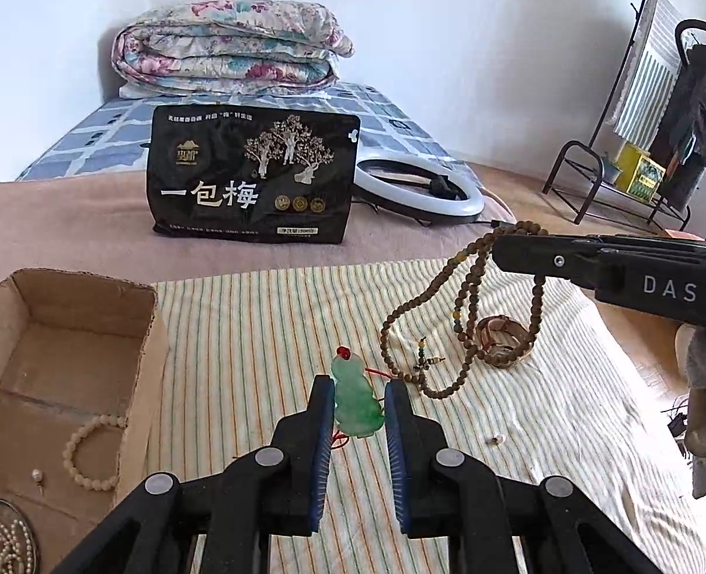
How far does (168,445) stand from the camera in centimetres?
20.9

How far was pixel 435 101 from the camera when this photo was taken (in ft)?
5.19

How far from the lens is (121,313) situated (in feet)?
0.80

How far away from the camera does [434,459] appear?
7.6 cm

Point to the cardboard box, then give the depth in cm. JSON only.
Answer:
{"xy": [146, 349], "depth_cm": 19.6}

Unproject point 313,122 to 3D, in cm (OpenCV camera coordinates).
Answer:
(-4.2, -17.5, 35.5)

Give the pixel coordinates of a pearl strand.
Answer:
(6,542)

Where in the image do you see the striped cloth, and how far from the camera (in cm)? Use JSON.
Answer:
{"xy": [251, 338], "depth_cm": 29.8}

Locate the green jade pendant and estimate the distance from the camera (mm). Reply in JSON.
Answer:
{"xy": [356, 402], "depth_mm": 119}

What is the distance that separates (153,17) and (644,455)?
1.36 metres

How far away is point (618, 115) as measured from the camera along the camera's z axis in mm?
1337

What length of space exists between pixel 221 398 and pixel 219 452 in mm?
44

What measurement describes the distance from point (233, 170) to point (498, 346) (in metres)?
0.33

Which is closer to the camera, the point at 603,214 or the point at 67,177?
the point at 67,177

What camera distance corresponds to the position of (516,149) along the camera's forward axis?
6.088 ft

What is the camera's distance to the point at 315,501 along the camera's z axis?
0.220ft

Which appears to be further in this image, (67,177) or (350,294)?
(67,177)

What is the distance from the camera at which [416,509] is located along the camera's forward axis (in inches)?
2.58

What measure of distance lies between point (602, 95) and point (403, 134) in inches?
69.61

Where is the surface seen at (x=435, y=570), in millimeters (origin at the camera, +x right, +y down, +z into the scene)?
(54, 187, 180)

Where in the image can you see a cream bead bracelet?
[90, 452]

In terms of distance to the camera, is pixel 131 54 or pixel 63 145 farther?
pixel 131 54
